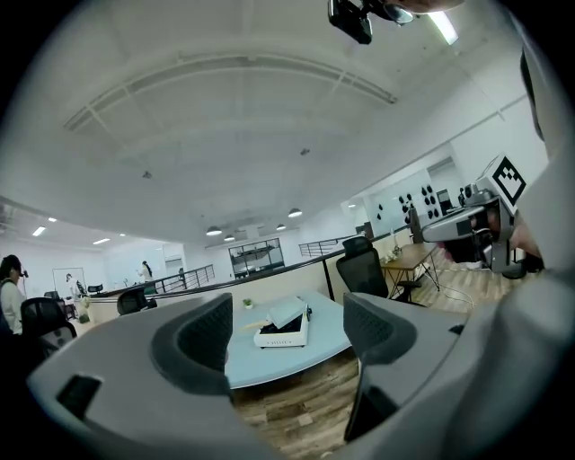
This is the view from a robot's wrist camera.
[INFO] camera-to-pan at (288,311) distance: 0.68 m.
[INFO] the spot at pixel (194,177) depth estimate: 3.11 m.
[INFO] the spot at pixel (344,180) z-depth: 3.82 m.
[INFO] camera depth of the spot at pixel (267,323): 0.62 m.
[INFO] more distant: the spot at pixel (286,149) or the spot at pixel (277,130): The spot at pixel (286,149).
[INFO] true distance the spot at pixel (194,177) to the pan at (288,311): 3.97 m.
